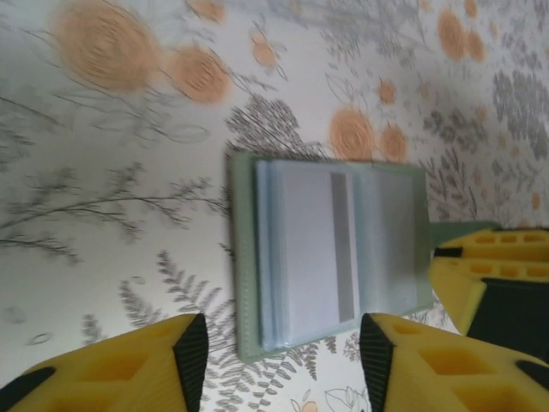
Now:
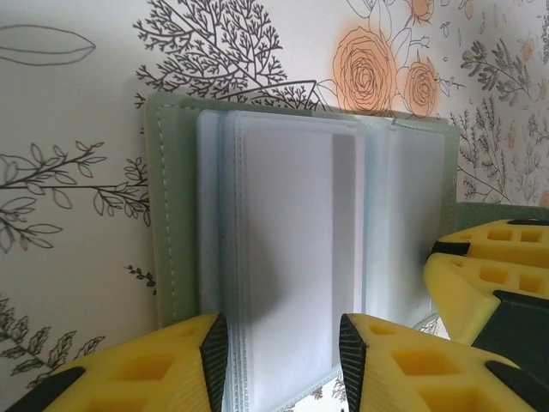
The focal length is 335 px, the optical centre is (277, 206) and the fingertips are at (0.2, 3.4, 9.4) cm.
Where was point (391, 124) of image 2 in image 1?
[371, 167]
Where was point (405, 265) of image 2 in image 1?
[389, 265]
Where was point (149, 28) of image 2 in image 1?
[232, 122]
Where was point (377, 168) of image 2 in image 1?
[362, 194]
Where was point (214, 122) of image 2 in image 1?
[264, 165]
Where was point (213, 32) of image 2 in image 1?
[262, 121]
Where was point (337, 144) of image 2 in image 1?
[334, 179]
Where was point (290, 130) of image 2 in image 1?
[305, 170]
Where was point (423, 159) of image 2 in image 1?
[396, 189]
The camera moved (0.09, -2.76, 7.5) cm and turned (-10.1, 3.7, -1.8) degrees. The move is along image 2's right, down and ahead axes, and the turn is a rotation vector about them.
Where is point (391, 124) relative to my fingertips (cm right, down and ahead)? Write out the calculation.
In image 1: (371, 167)
Lens distortion: small
With the camera's turn undone = (371, 167) rotated by (10.1, -3.7, 1.8) degrees = (353, 109)
Parallax in x = 353 − 391 = -38 px
Pixels from centre = 353 − 277 = 76 px
Depth = (focal length × move right − pixels from centre × move ahead) ÷ parallax = (335 × 0.09 − 76 × 7.5) ÷ (-38) = (30.15 − 570) ÷ (-38) = -539.85 ÷ (-38) = 14.2 cm
Right of the camera = (x − centre x) × depth ÷ focal length = (391 − 277) × 14.2 ÷ 335 = 4.8 cm
Down from the camera = (y − centre y) × depth ÷ focal length = (124 − 206) × 14.2 ÷ 335 = -3.5 cm
From the fingertips = (right, down, depth) − fingertips = (4.8, -3.5, 14.2) − (0.2, 3.4, 9.4) = (4.6, -6.9, 4.8) cm
Between the fingers? no
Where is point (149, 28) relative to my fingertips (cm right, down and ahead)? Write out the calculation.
In image 1: (232, 122)
Lens distortion: small
With the camera's turn undone = (232, 122) rotated by (10.1, -3.7, 1.8) degrees = (210, 52)
Parallax in x = 210 − 149 = 61 px
Pixels from centre = 210 − 277 = -67 px
Depth = (focal length × move right − pixels from centre × move ahead) ÷ parallax = (335 × 0.09 − (-67) × 7.5) ÷ 61 = (30.15 − (-502.5)) ÷ 61 = 532.65 ÷ 61 = 8.7 cm
Right of the camera = (x − centre x) × depth ÷ focal length = (149 − 277) × 8.7 ÷ 335 = -3.3 cm
Down from the camera = (y − centre y) × depth ÷ focal length = (28 − 206) × 8.7 ÷ 335 = -4.6 cm
From the fingertips = (right, down, depth) − fingertips = (-3.3, -4.6, 8.7) − (0.2, 3.4, 9.4) = (-3.5, -8.0, -0.7) cm
Between the fingers? no
